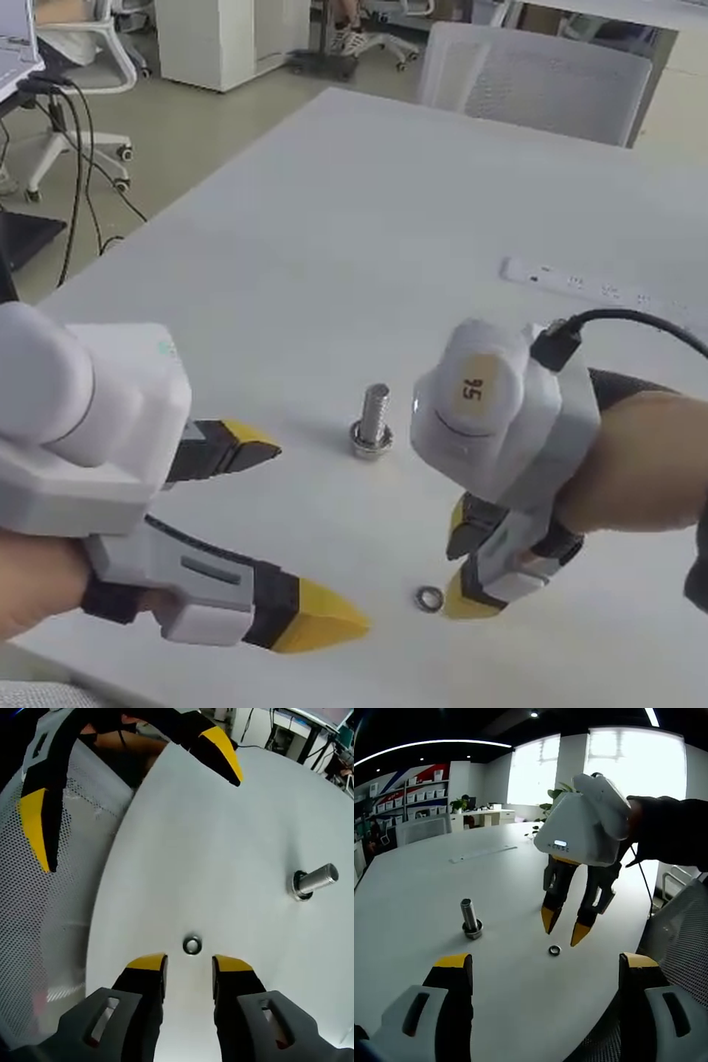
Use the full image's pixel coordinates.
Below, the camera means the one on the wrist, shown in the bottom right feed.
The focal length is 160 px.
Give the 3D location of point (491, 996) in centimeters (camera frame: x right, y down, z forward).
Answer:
(-5.2, 13.9, 15.6)

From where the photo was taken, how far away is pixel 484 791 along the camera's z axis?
4520 mm

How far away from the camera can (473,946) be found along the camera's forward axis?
0.735ft

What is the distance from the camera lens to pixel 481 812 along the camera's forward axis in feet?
8.449

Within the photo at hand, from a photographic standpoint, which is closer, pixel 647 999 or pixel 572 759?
pixel 647 999

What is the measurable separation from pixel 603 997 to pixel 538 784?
3.776 metres

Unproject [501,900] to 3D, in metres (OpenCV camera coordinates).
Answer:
(-0.066, 0.033, 0.338)

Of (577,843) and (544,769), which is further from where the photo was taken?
(544,769)

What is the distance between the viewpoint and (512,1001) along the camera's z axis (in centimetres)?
15.3

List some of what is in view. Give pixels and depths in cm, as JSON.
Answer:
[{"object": "washer", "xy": [554, 950], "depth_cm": 22.9}, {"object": "bolt", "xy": [470, 918], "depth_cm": 22.1}]

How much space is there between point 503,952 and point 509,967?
0.100ft

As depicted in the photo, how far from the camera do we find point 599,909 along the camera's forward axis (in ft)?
0.555

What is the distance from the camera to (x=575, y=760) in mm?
2138

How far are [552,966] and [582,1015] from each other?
0.087m

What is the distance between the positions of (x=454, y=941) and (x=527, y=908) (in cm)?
16.0

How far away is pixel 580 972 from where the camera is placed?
19.3cm

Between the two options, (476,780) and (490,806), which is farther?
(476,780)

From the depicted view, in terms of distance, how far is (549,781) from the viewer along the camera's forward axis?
2.817m
